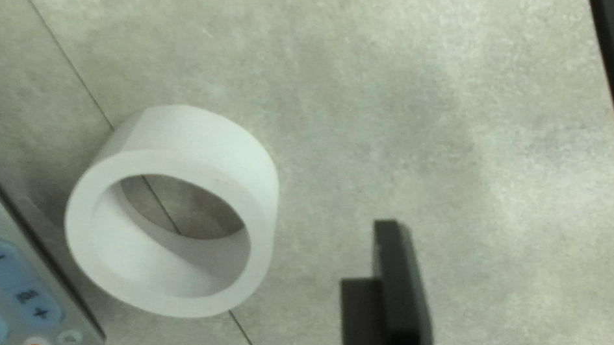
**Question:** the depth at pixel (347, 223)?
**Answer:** The z-distance from the camera to pixel (347, 223) is 268mm.

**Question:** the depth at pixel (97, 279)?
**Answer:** The z-distance from the camera to pixel (97, 279) is 233mm.

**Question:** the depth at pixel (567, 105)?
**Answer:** The z-distance from the camera to pixel (567, 105) is 247mm.

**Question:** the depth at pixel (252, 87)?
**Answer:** The z-distance from the camera to pixel (252, 87) is 247mm.

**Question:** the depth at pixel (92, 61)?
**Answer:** The z-distance from the camera to pixel (92, 61) is 244mm.

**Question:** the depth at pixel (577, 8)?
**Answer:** The z-distance from the camera to pixel (577, 8) is 233mm.

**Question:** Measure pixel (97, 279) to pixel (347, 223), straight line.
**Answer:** Taking depth into account, pixel (97, 279) and pixel (347, 223) are 93mm apart.

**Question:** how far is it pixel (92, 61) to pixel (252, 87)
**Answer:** Pixel (252, 87) lies at a distance from pixel (92, 61) of about 54mm.

